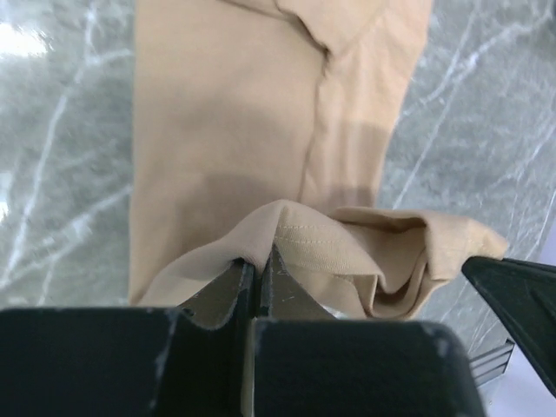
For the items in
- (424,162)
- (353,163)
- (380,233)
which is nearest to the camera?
(380,233)

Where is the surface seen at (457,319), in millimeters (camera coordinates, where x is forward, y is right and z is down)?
(506, 271, 163)

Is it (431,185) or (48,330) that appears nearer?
(48,330)

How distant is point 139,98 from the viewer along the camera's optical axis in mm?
199

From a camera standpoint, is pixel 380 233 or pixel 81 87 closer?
pixel 81 87

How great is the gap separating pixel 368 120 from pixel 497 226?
1.039ft

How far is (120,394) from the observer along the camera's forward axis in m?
0.03

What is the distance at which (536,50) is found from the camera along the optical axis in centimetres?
39.4

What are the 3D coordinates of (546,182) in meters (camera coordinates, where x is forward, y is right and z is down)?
(0.521, 0.417, -0.043)

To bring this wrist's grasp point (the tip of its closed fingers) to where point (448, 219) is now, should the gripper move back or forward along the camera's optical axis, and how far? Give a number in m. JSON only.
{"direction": "forward", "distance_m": 0.036}

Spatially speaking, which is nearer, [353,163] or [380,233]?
[380,233]

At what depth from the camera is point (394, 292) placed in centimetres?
18.4

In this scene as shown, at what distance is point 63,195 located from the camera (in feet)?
0.64

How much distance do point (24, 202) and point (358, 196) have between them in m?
0.25

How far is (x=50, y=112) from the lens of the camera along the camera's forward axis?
179 millimetres

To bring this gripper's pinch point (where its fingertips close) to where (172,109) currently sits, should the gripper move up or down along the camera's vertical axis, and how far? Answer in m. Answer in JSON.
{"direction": "up", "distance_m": 0.081}

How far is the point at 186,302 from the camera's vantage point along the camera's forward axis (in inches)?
3.29

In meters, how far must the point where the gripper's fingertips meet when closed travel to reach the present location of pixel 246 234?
0.03

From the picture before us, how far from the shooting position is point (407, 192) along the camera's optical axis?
352 millimetres

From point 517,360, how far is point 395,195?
1.892ft

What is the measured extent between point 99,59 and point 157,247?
0.12 meters

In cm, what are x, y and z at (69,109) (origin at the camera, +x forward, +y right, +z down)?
(18.3, -11.3, -5.5)

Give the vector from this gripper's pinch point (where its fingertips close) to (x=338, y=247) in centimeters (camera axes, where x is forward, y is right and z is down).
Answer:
(0.4, 3.4, -0.1)

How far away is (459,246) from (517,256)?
473 millimetres

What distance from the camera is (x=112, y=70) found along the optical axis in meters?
0.19

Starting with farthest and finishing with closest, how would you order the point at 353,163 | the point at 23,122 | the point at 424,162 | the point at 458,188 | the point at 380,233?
the point at 458,188, the point at 424,162, the point at 353,163, the point at 380,233, the point at 23,122

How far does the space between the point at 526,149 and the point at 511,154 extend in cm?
3.9
